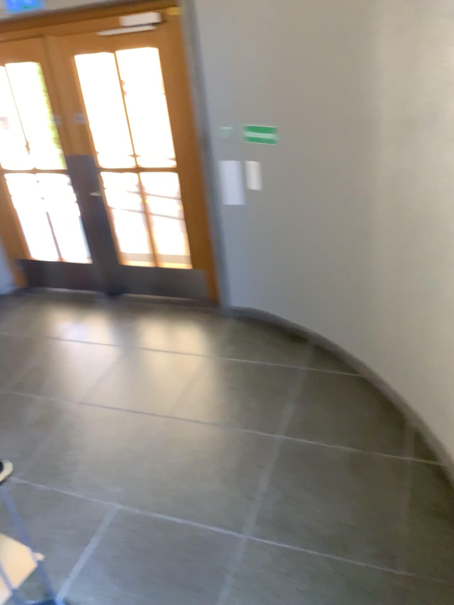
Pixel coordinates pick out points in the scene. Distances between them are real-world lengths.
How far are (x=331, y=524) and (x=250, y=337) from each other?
174 cm

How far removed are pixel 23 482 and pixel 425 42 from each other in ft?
9.99

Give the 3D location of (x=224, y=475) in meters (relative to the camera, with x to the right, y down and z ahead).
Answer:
(-0.01, 0.99, 2.81)

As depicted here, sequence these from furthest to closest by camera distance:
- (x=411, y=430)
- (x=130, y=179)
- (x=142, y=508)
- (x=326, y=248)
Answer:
(x=130, y=179) → (x=326, y=248) → (x=411, y=430) → (x=142, y=508)

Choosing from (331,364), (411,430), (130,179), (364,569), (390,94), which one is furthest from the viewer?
(130,179)

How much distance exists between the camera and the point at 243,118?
11.3 ft

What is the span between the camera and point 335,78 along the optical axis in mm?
2771

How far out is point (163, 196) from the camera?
166 inches

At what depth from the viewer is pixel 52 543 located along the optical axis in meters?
2.55

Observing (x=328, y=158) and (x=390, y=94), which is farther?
(x=328, y=158)

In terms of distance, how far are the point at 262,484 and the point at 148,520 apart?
2.03 ft

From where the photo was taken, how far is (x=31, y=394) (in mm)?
3623

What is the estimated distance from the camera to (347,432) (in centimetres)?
299

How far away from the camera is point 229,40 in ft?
10.7

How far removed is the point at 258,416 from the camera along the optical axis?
320 centimetres

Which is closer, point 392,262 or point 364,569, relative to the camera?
point 364,569

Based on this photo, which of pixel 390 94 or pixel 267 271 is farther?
pixel 267 271

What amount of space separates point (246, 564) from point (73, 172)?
3.39 m

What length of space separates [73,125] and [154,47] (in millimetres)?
979

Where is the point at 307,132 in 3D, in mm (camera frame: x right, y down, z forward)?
(500, -1006, 3119)

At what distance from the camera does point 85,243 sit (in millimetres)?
4715

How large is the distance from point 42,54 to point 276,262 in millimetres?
2420

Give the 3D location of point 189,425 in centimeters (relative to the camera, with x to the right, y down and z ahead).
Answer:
(-23, 81, 319)
